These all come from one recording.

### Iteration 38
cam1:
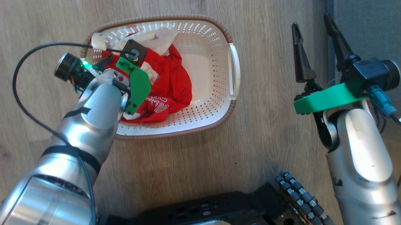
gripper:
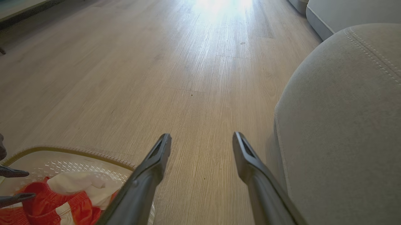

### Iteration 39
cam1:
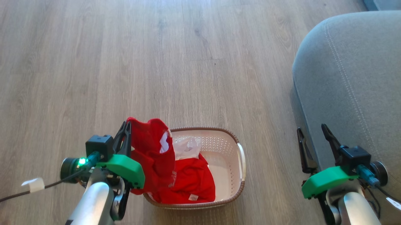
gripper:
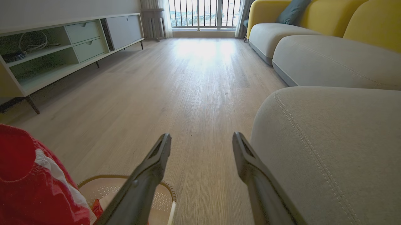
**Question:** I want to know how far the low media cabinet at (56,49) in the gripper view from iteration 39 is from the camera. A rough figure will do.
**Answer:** 1082 mm

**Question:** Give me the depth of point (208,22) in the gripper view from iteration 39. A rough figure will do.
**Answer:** 3468 mm

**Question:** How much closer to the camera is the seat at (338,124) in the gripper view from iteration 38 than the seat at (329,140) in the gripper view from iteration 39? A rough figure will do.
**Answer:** 71 mm

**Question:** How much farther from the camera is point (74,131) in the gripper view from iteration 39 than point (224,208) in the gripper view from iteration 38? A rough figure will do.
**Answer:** 502 mm

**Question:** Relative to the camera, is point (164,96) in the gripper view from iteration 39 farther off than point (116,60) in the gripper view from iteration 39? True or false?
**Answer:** false

